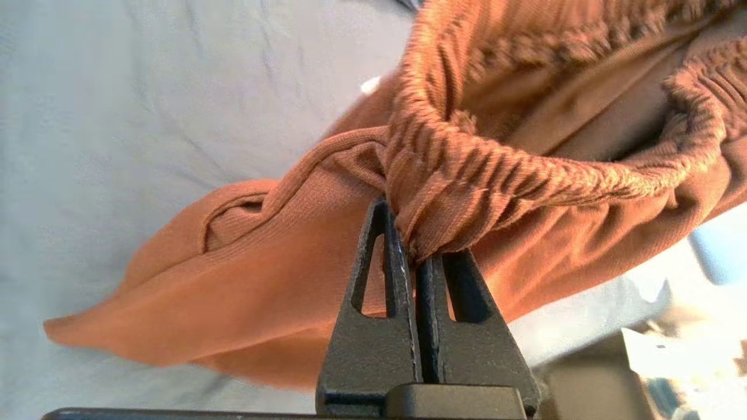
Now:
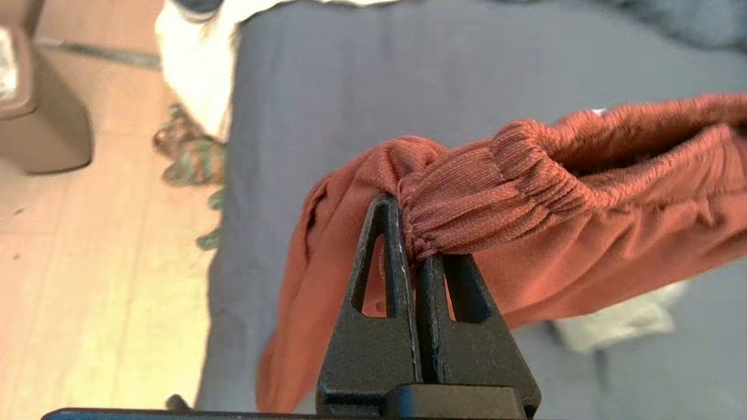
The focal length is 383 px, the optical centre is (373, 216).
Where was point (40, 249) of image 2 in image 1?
out of view
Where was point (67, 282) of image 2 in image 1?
out of view
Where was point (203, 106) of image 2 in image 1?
out of view
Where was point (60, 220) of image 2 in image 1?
out of view
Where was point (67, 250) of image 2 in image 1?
out of view
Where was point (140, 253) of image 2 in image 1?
out of view
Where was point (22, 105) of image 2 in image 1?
out of view
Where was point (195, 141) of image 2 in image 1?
out of view
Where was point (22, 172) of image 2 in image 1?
out of view
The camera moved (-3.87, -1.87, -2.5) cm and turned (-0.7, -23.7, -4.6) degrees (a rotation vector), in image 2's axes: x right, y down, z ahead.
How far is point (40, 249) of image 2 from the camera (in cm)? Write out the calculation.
In image 1: out of view, so can't triangulate
Estimated depth ≈ 101.2 cm
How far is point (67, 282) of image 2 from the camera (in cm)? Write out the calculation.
In image 1: out of view, so can't triangulate
Estimated depth ≈ 100.4 cm
